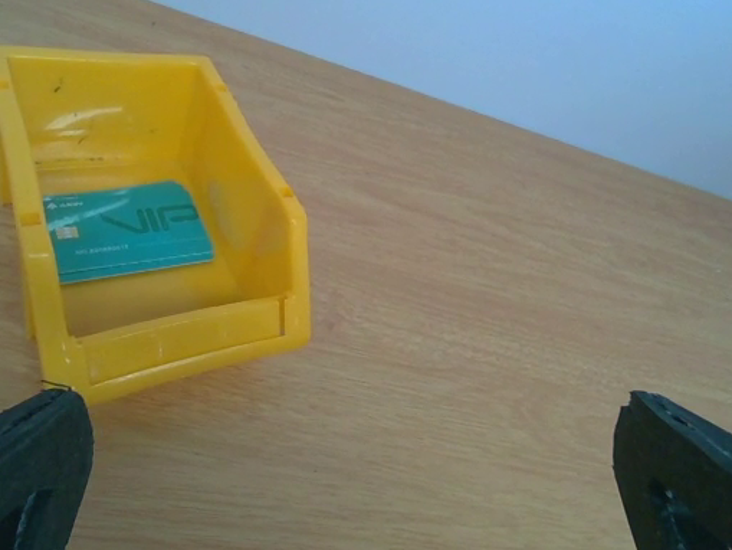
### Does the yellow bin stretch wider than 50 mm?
Yes.

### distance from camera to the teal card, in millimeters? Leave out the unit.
324

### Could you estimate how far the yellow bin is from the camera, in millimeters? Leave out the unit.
323

